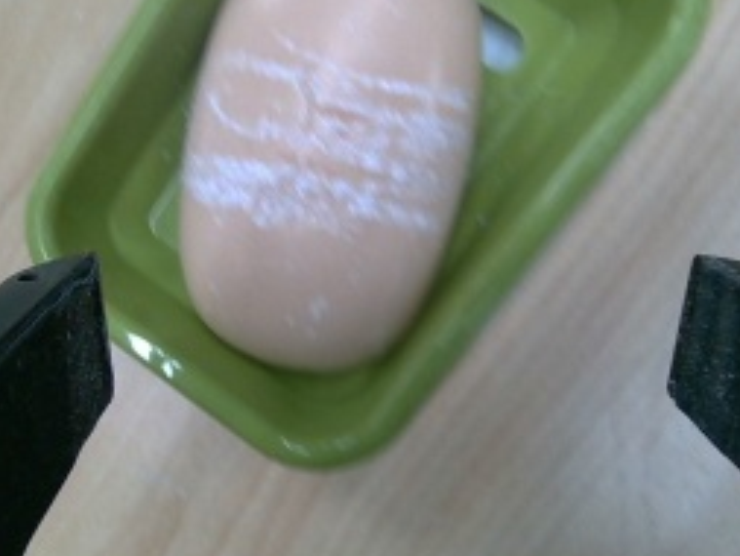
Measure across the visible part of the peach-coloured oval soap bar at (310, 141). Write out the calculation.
Real size ≈ 5.4 cm
Endpoints: (191, 118), (463, 172)
Size in the image = √((463 − 191)² + (172 − 118)²) = 277 px
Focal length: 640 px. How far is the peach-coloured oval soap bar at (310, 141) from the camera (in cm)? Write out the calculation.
Distance = focal length × real size ÷ size in the image = 640 × 5.4 ÷ 277 = 12.5 cm
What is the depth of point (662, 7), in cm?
11.1
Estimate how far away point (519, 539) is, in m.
0.16
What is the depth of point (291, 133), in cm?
11.7
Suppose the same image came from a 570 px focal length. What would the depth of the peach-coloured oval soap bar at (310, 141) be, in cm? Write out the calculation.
Distance = focal length × real size ÷ size in the image = 570 × 5.4 ÷ 277 = 11.1 cm
